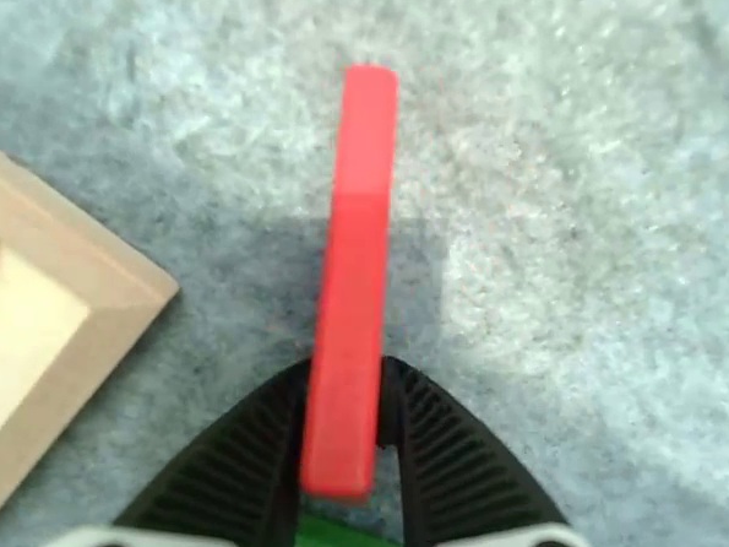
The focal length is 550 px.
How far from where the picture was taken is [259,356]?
143mm

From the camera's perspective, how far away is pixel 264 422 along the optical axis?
101 mm

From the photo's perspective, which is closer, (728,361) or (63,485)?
(728,361)

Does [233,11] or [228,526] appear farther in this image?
[233,11]

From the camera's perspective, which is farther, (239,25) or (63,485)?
(63,485)

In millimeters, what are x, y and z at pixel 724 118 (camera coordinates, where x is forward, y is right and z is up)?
(120, 80, 34)

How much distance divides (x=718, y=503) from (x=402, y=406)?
0.10 m

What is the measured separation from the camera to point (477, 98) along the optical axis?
124mm

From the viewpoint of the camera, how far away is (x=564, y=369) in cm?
13.4

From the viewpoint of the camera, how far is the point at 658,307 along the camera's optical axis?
12.9cm

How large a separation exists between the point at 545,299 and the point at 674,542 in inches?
3.06

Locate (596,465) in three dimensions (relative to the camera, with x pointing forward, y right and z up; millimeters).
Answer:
(140, 59, -49)

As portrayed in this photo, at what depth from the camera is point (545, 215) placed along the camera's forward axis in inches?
5.01

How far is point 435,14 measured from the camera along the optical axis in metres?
0.12

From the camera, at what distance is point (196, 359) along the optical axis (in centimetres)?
14.4

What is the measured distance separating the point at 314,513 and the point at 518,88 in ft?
0.37

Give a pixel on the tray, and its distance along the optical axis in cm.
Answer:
(102,274), 11.9 cm

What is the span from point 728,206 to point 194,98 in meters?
0.12
